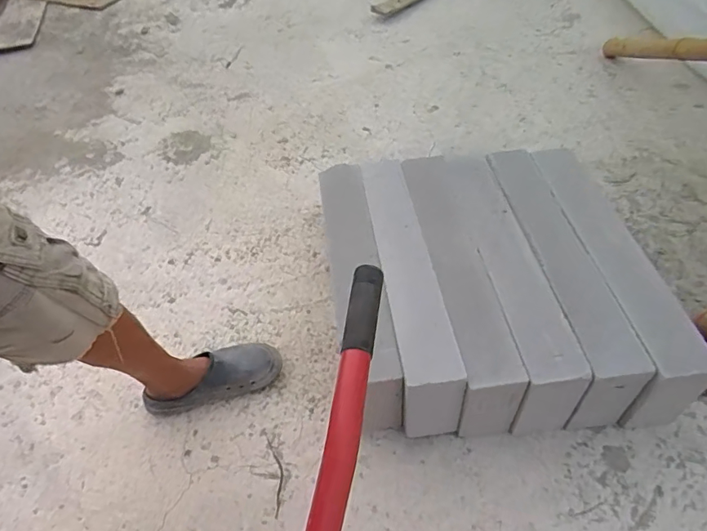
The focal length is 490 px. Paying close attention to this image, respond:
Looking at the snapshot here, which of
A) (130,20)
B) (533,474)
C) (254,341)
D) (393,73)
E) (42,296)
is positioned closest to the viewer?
(42,296)

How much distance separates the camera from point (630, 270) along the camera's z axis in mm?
923

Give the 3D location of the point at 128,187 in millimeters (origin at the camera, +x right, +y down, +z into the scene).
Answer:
(-669, -232, 1470)

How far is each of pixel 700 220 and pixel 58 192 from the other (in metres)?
1.77

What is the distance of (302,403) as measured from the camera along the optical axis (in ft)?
3.29

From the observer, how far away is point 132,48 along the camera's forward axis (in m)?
2.04

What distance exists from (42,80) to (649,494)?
7.564 ft

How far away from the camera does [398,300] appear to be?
2.967 feet

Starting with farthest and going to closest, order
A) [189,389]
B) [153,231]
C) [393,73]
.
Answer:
[393,73], [153,231], [189,389]

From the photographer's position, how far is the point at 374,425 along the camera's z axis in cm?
92.0

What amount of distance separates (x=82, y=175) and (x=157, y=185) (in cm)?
27.0

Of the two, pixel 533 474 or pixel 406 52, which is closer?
pixel 533 474

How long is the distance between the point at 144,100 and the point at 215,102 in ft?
0.89

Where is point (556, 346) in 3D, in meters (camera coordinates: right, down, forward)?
(0.336, 0.134, 0.818)

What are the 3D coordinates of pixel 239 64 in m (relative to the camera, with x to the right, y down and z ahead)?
(-0.436, -0.767, 1.891)

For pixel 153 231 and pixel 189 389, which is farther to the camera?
pixel 153 231

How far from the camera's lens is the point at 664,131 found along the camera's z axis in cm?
150.3

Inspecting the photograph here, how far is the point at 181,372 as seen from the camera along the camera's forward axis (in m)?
0.94

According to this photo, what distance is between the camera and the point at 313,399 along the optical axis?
1007 millimetres

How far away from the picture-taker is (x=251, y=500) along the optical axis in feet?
2.91

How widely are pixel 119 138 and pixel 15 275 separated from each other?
49.59 inches

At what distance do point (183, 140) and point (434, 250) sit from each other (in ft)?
3.31

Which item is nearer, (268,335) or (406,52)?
(268,335)
